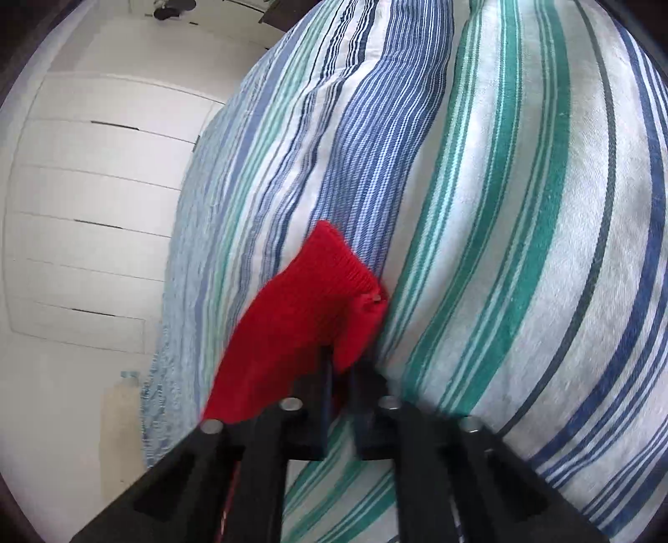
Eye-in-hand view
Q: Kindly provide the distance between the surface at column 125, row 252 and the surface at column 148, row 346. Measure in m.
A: Looks like 0.88 m.
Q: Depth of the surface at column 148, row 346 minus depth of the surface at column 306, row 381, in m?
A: 1.75 m farther.
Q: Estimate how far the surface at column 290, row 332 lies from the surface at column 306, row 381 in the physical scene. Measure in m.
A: ~0.04 m
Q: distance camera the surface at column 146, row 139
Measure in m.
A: Looks like 1.26 m.
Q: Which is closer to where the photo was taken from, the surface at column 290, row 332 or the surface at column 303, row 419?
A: The surface at column 303, row 419, I think.
